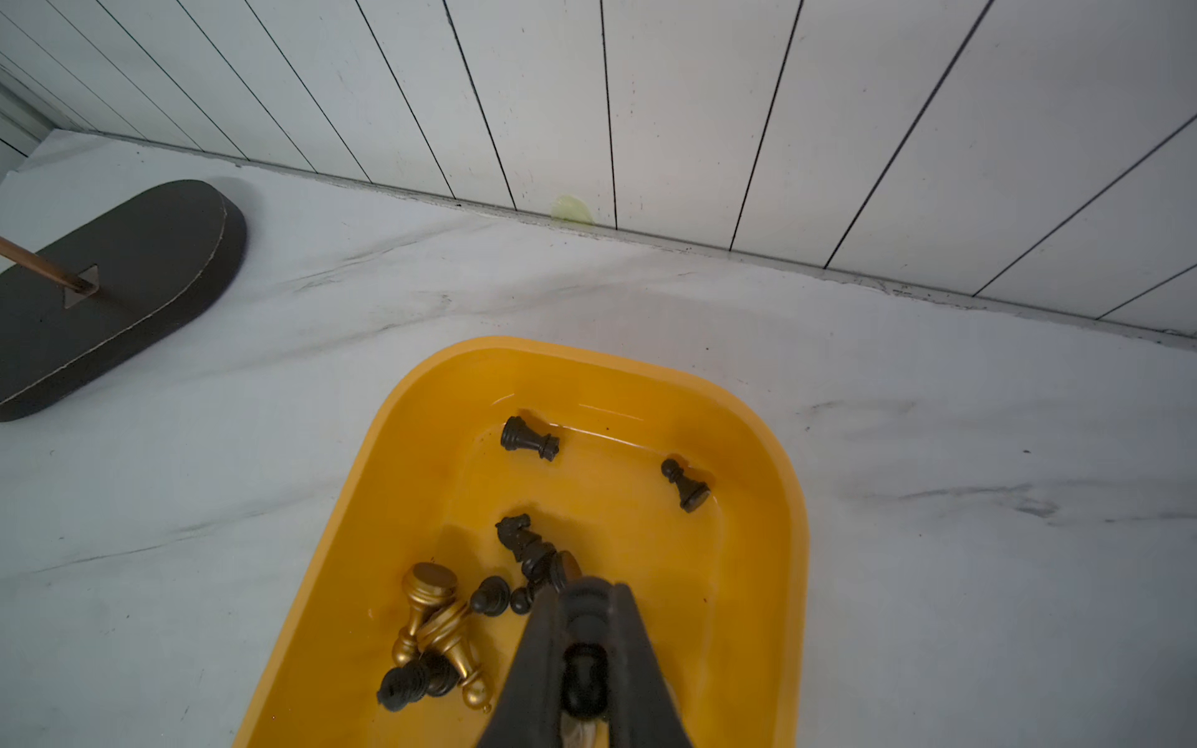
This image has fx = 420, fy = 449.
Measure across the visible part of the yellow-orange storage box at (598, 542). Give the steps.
Physical size: about 17.2 cm
Edge pixels: (320, 542), (809, 542)
Size in pixels = 809 - 320 = 489 px
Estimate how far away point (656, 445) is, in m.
0.209
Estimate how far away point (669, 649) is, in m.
0.182
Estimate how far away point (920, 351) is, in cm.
21.4
